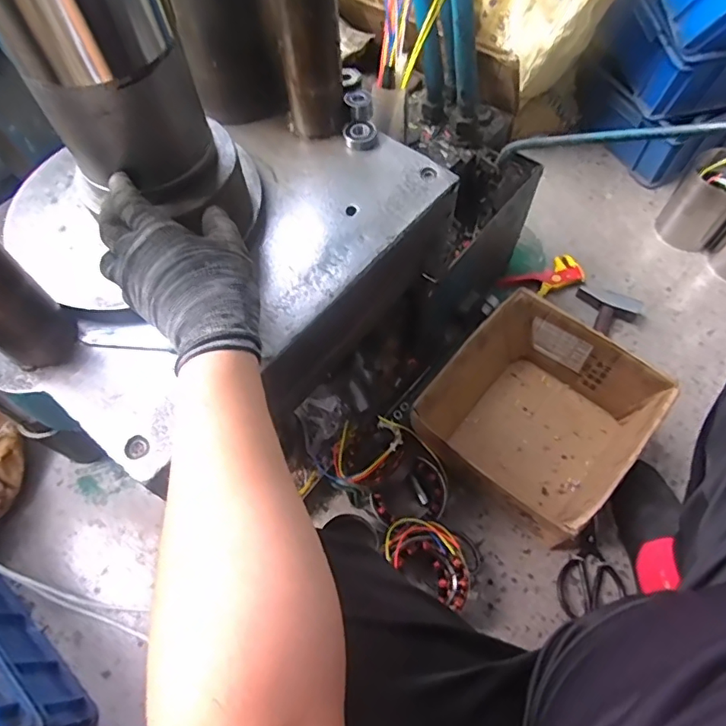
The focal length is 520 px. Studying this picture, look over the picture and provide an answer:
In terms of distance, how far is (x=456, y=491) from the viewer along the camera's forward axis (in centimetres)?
85.9

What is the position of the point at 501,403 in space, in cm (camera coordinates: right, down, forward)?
(24.6, 7.3, 92.0)

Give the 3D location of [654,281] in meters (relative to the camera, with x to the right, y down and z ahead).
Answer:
(0.604, -0.168, 1.070)

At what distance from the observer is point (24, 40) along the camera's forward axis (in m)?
0.343

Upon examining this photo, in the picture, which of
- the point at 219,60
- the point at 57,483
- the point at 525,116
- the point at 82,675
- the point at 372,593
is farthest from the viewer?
the point at 525,116

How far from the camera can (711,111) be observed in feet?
3.671

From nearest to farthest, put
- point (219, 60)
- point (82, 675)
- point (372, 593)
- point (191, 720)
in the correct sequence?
point (191, 720), point (372, 593), point (219, 60), point (82, 675)

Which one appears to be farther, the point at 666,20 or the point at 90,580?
the point at 666,20

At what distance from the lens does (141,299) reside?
15.89 inches

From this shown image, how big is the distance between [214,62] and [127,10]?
235 mm

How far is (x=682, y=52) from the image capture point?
940mm

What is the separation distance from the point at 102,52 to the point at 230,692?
0.411 m

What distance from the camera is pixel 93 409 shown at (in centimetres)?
46.6

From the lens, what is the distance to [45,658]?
0.751m

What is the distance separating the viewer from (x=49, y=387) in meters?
0.475

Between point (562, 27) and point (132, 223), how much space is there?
89.7 centimetres

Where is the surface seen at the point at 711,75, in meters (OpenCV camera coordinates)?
(0.684, -0.564, 1.012)

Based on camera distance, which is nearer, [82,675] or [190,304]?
[190,304]

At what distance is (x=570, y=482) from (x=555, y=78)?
0.787m

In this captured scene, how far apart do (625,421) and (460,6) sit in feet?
2.246

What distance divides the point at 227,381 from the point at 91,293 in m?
0.247

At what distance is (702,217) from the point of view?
3.415ft
